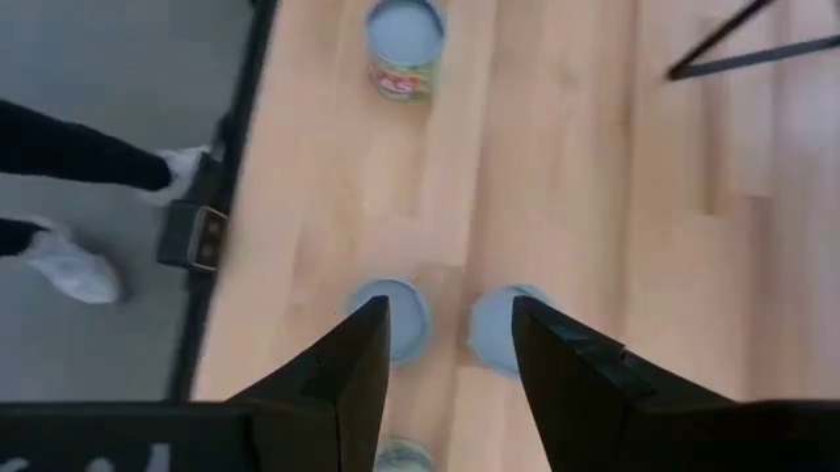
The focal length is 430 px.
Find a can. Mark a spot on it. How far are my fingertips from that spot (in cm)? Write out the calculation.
Where the fingertips would meet: pixel (458, 310), depth ≈ 10.9 cm
Can: pixel (403, 25), depth ≈ 33.0 cm
Forward = object depth - fingertip depth = 33.0 - 10.9 = 22.1 cm
Right of the fingertips ≈ -2.1 cm
Down from the fingertips ≈ -18.4 cm
Straight-line distance = √(forward² + right² + down²) = √(22.1² + (-2.1)² + (-18.4)²) = 28.8 cm
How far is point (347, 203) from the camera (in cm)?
35.6
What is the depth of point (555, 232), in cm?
36.7
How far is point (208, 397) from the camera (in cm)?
32.3
